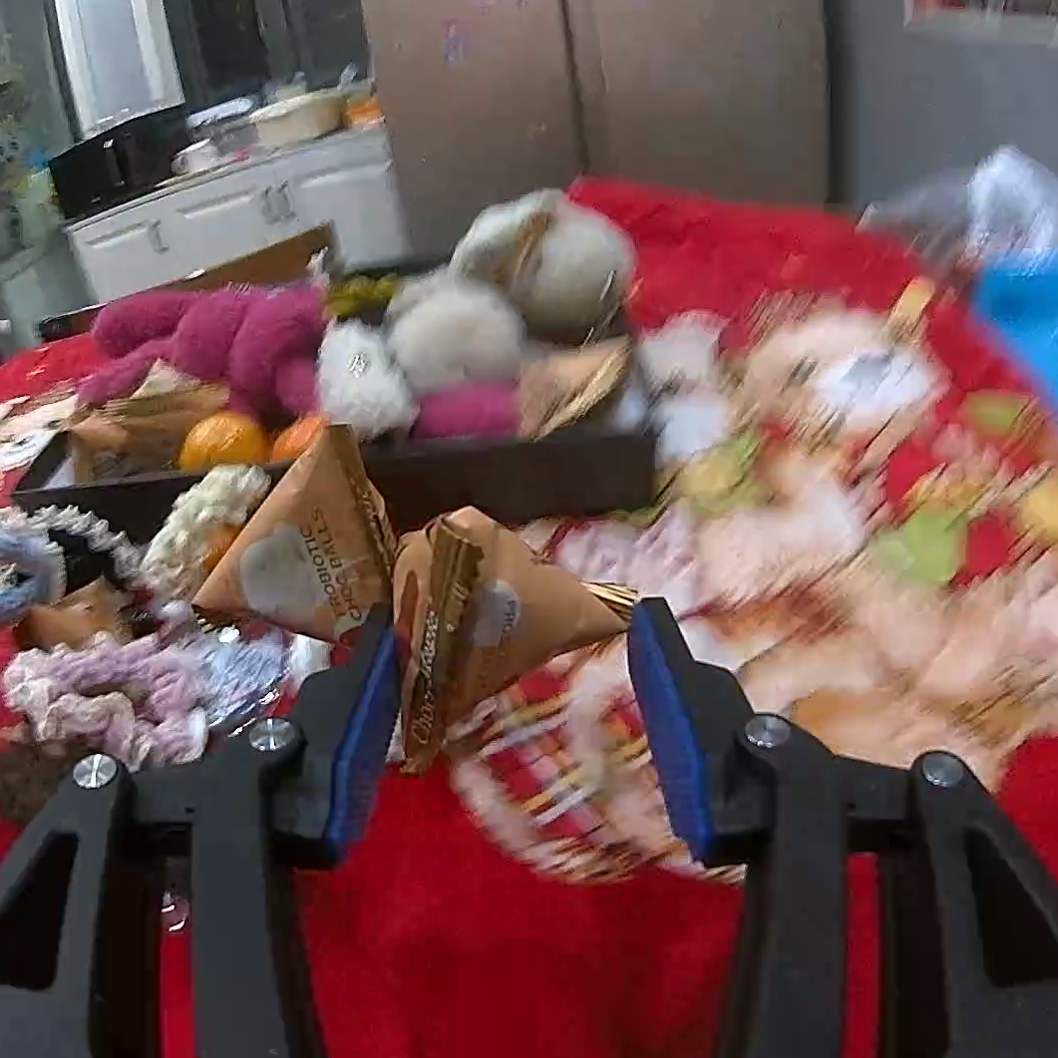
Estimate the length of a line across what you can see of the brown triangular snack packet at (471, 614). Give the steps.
Actual size ≈ 3.4 cm
Endpoints: (415, 533), (516, 678)
Size in the image = √((516 − 415)² + (678 − 533)²) = 177 px
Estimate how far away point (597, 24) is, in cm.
92.6
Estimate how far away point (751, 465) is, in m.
0.234
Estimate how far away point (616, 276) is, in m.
0.270
